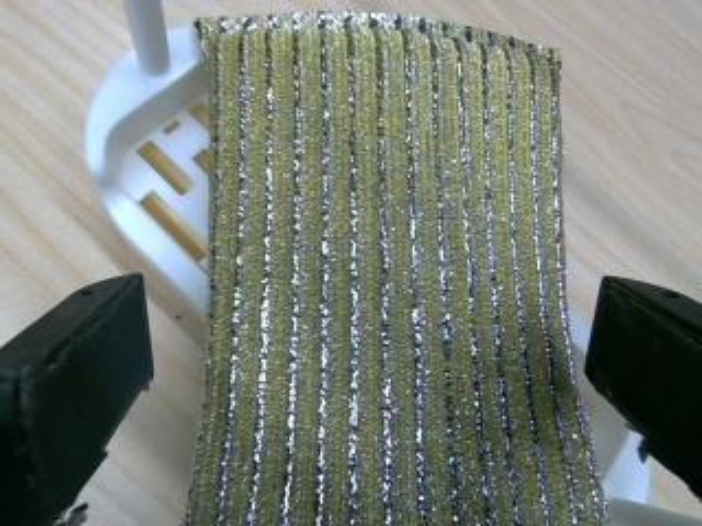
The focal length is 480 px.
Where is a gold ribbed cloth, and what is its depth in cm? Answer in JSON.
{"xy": [393, 415], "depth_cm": 9.3}
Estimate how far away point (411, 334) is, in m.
0.097
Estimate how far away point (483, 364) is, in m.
0.098
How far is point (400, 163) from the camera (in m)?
0.103
